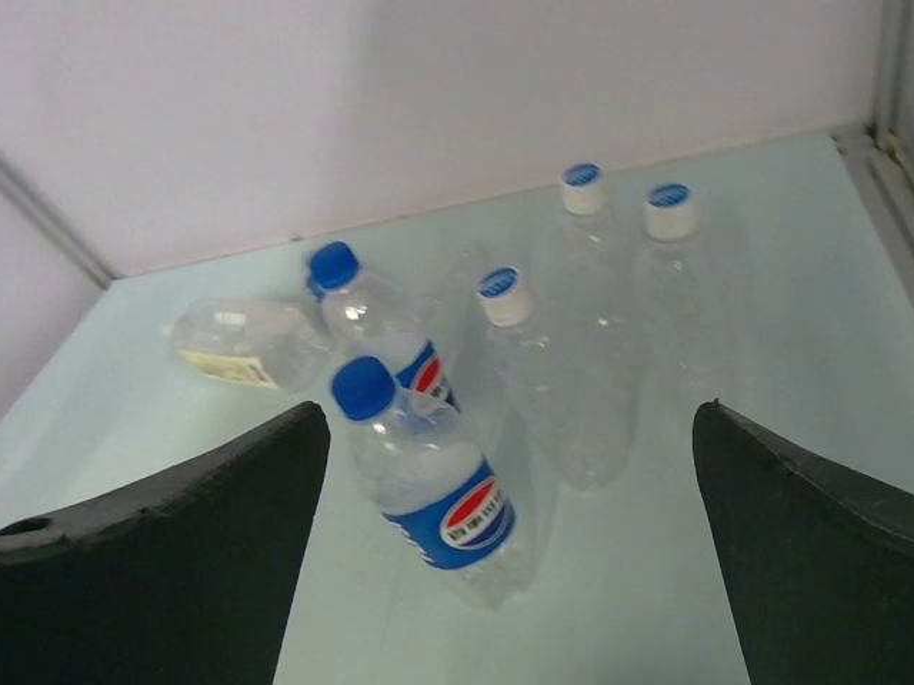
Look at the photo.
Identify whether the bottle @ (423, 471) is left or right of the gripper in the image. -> Left
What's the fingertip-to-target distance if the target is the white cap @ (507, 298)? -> 8.0 inches
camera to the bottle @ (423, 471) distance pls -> 13.0 inches
